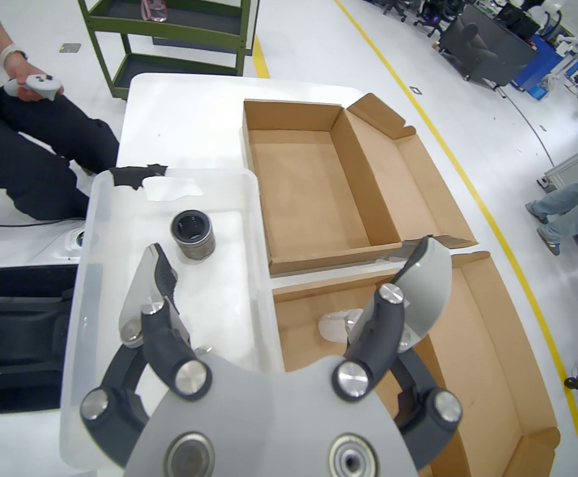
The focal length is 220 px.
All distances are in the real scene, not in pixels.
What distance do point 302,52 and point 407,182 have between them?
191.7cm

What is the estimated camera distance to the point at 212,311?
30.5 centimetres

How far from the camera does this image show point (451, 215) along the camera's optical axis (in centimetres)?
45.4

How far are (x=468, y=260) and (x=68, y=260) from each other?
85.6 centimetres

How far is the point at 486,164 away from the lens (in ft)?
5.30

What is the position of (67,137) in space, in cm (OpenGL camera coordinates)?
(-55.3, 23.9, -52.3)

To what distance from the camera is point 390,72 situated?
75.82 inches

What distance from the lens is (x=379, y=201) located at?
1.207 ft

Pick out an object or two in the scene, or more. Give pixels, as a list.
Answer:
- clear plastic tray (87, 254)
- dark cylindrical bearing (194, 235)

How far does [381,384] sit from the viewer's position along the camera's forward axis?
0.979 feet

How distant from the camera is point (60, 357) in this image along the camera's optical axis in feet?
1.53

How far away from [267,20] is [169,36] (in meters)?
1.62

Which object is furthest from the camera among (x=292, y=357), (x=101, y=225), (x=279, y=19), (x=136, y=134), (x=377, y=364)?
(x=279, y=19)

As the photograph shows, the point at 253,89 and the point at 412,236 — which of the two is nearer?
the point at 412,236

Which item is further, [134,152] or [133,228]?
[134,152]

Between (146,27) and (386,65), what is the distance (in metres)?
2.09

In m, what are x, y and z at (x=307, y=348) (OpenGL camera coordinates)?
(0.036, -0.170, -0.303)

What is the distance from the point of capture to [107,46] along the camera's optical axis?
1.34 metres
